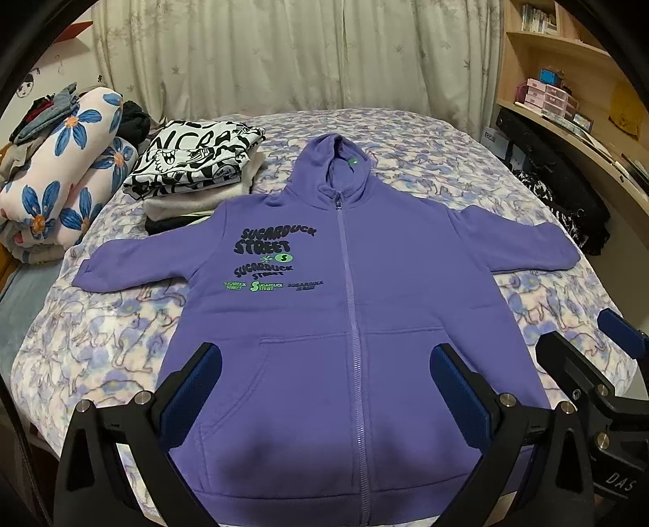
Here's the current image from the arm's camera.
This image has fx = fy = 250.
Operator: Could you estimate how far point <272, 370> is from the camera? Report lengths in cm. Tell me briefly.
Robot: Seen from the camera, point <272, 370> lies at a depth of 26.6 cm.
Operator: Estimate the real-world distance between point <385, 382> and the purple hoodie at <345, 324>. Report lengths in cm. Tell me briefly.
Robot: Point <385, 382> and the purple hoodie at <345, 324> are 9.1 cm apart.
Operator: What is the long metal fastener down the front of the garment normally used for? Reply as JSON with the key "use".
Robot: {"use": "opening and closing the front of the garment"}
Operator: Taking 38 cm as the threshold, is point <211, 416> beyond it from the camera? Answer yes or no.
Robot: No
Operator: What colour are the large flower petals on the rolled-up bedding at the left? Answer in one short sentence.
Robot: The flower petals are blue.
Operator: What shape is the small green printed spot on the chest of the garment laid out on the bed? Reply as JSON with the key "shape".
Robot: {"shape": "oval"}
